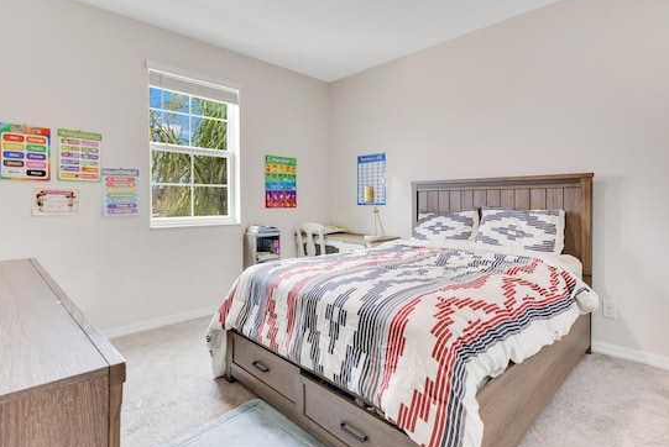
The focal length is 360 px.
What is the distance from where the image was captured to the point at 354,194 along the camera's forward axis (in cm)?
426

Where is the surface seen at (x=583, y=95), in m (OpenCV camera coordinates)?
(1.81, -0.93, 2.54)

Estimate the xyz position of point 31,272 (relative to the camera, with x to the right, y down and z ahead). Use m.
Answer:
(-1.21, 0.19, 1.51)

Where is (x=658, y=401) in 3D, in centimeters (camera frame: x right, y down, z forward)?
(172, 95, 188)

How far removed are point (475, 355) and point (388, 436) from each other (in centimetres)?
43

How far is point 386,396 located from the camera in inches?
49.5

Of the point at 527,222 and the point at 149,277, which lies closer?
the point at 527,222

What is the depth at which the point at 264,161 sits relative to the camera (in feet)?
12.6

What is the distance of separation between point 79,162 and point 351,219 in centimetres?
263

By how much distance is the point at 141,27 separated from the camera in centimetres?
302

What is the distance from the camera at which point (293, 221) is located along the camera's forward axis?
416cm

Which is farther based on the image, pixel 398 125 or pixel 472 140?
pixel 398 125

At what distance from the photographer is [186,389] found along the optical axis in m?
2.13

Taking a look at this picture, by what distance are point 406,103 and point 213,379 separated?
2993 millimetres

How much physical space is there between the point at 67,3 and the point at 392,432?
3.49 meters

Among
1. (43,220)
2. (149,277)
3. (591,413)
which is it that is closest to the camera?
(591,413)

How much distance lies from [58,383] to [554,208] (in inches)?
115

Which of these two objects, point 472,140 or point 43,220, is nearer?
point 43,220

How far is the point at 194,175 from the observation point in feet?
11.5

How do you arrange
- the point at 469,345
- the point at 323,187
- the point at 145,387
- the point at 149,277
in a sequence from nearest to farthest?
1. the point at 469,345
2. the point at 145,387
3. the point at 149,277
4. the point at 323,187

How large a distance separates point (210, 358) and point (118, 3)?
8.84ft

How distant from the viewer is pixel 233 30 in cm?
313

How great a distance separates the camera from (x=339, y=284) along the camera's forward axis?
1.70m
